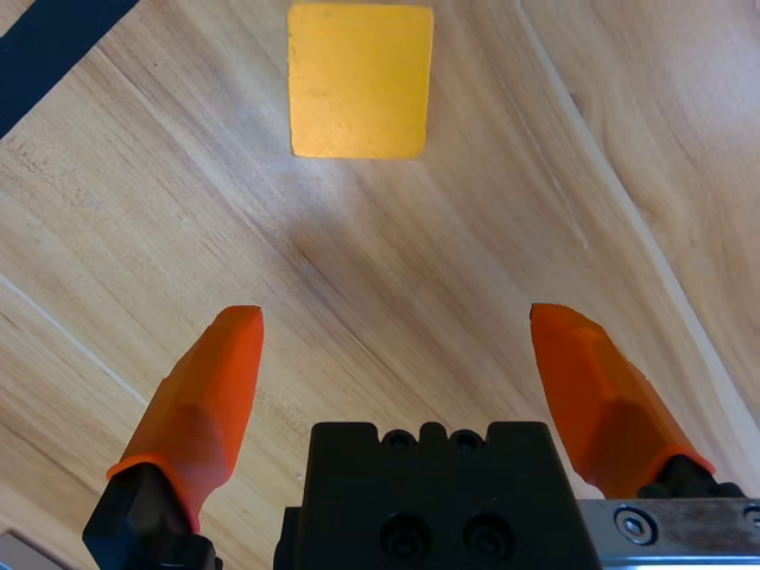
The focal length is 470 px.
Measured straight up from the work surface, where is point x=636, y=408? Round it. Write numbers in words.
ten centimetres

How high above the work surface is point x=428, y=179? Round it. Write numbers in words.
zero centimetres

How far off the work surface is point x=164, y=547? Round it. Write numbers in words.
twelve centimetres

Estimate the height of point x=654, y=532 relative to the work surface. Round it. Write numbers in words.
thirteen centimetres

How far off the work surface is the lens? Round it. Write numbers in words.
eighteen centimetres

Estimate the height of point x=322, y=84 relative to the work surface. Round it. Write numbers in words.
four centimetres

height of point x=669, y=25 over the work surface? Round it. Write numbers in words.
zero centimetres

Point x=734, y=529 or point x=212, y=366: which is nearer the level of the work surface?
point x=212, y=366

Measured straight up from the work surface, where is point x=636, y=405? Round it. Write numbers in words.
ten centimetres

